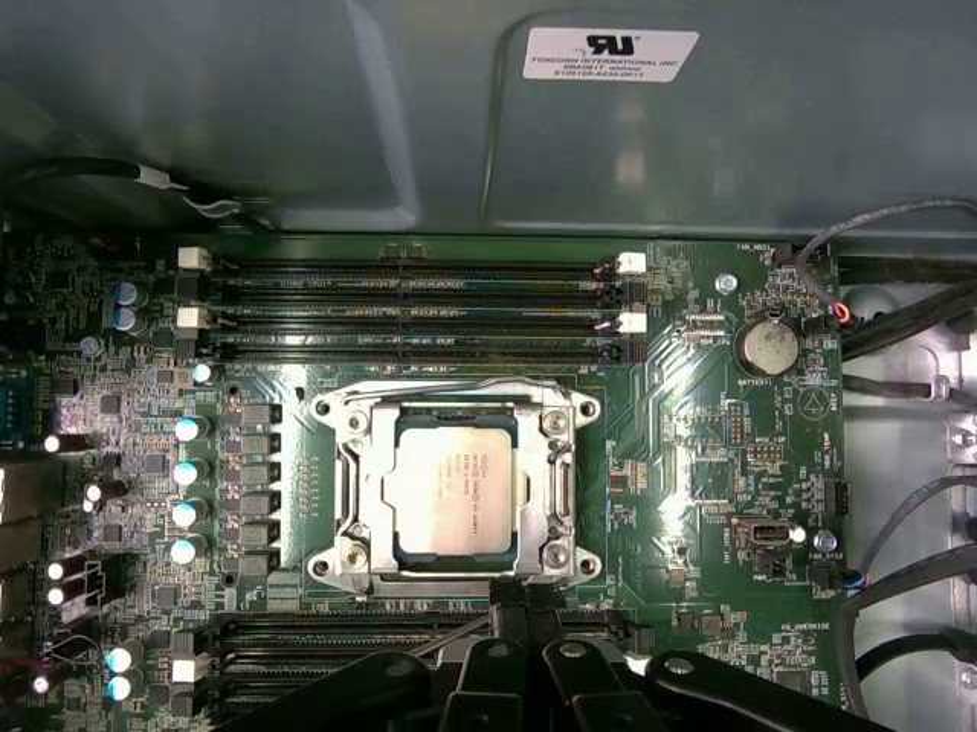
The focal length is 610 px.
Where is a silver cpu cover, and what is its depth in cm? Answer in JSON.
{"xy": [455, 471], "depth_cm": 20.7}
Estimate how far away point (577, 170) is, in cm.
16.6
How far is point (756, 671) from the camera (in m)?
0.22
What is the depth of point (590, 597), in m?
0.21
